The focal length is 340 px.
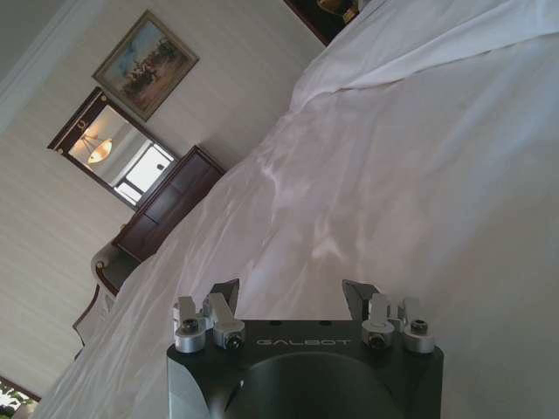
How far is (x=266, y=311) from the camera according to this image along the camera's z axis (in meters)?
0.316

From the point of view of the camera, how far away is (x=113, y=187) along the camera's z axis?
3.279 m

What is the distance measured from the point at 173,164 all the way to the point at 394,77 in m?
3.094

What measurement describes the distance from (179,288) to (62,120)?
3235 mm

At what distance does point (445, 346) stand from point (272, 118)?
339.1 centimetres

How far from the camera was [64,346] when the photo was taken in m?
3.555

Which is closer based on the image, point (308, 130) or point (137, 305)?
point (308, 130)

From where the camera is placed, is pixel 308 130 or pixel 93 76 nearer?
pixel 308 130

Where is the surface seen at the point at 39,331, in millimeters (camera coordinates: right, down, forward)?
(-2419, 1222, 3487)

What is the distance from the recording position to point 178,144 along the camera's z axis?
10.931 ft

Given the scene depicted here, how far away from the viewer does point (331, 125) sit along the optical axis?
552 mm

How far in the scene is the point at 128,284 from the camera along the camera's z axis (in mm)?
1420

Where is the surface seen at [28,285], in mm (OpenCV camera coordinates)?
(-2462, 733, 3384)

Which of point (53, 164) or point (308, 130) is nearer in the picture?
point (308, 130)

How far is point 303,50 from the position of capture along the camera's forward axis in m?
3.299

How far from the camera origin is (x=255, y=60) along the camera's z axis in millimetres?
3265

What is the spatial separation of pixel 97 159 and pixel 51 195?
57.4 cm

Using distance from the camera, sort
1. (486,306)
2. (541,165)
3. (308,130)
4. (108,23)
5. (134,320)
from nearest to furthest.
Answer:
(486,306), (541,165), (308,130), (134,320), (108,23)

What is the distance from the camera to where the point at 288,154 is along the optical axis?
2.211ft

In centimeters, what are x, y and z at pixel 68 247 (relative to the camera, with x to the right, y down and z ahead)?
(-205.0, 34.7, 337.2)

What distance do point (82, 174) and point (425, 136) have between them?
11.744ft

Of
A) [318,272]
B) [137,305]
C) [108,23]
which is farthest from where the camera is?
[108,23]

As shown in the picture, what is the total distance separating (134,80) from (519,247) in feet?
11.610
